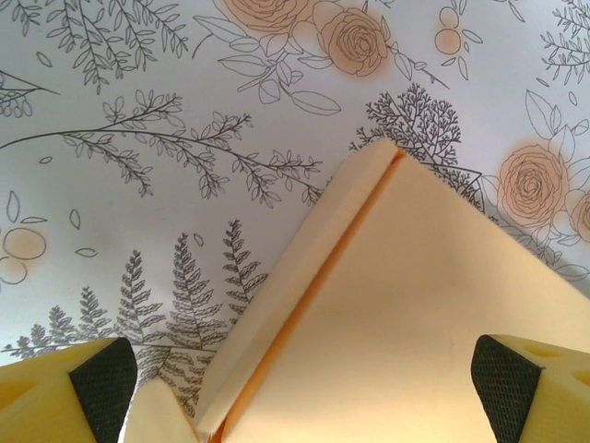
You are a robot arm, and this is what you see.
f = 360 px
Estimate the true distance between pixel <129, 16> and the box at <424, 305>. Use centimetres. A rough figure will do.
14 cm
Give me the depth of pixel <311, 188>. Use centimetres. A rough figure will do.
14 cm
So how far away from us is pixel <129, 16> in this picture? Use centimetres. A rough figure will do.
13 cm
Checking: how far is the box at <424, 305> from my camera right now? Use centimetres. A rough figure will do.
11 cm
